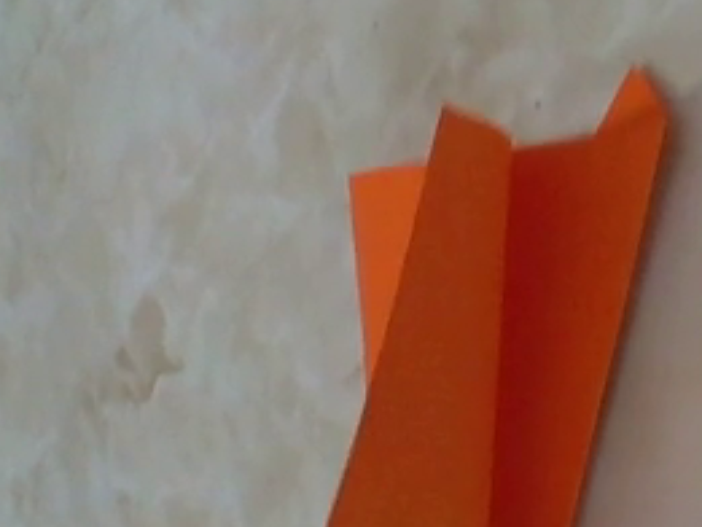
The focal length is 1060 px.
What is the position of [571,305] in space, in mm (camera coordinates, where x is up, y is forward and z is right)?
(-7, 171, 36)

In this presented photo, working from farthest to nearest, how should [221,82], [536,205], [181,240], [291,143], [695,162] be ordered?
1. [181,240]
2. [221,82]
3. [291,143]
4. [536,205]
5. [695,162]

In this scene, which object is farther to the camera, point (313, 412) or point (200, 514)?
point (200, 514)

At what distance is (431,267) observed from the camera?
0.15 m

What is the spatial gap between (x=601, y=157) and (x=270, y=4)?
0.11m

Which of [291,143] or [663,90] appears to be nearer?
[663,90]

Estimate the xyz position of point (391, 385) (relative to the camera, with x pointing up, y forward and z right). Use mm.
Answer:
(-18, 152, 6)

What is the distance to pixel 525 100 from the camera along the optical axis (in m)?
0.18

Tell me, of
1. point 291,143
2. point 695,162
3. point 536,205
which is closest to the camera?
point 695,162

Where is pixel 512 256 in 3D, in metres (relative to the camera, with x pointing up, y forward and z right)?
(0.001, 0.178, 0.027)

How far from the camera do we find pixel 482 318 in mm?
156

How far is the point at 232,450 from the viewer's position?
0.28 meters

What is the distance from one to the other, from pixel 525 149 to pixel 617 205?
0.073 feet

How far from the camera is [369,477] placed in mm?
153

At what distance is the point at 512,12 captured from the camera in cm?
18.5

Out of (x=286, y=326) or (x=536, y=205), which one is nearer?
(x=536, y=205)

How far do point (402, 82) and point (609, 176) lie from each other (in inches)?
2.38

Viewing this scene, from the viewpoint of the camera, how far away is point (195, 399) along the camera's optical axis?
0.30m

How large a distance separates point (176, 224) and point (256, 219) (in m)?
0.04

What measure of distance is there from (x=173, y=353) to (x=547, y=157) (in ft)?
0.53

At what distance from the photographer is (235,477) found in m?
0.28

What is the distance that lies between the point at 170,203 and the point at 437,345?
159mm

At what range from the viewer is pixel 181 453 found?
30.5 cm
